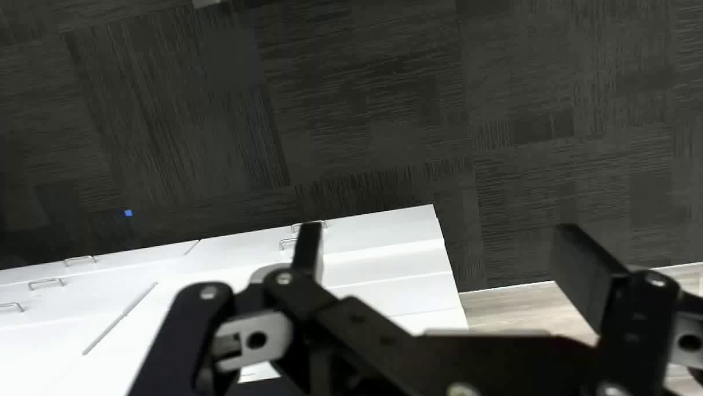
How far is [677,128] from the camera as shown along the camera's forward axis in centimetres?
134.5

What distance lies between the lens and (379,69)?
1.35 metres

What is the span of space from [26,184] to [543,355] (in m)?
1.95

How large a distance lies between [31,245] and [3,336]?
0.77 meters

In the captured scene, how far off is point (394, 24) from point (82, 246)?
4.683 ft

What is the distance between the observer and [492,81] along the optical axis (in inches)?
52.58

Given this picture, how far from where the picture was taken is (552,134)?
4.524 ft

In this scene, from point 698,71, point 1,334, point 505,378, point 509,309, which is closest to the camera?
point 505,378

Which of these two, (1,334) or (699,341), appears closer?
(699,341)

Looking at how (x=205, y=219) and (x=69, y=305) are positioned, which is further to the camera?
(x=205, y=219)

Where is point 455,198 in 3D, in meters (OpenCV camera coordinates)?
(0.364, 0.001, 1.476)

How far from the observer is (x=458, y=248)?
1539mm

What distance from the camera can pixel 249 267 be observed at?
3.797 feet

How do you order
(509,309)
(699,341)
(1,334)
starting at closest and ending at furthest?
(699,341), (1,334), (509,309)

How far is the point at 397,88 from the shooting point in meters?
1.36

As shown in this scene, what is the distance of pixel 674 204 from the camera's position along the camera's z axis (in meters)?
1.43

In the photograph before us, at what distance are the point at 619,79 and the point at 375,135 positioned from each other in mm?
780

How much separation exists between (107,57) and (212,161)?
46.6 centimetres

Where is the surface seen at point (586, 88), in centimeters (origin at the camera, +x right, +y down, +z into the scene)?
(73.9, -34.5, 132.2)

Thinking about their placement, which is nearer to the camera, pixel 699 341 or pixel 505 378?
pixel 505 378

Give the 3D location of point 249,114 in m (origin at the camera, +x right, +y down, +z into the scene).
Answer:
(-0.344, -0.281, 1.433)

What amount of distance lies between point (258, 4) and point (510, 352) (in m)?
1.41

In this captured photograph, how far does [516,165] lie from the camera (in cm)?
142.3
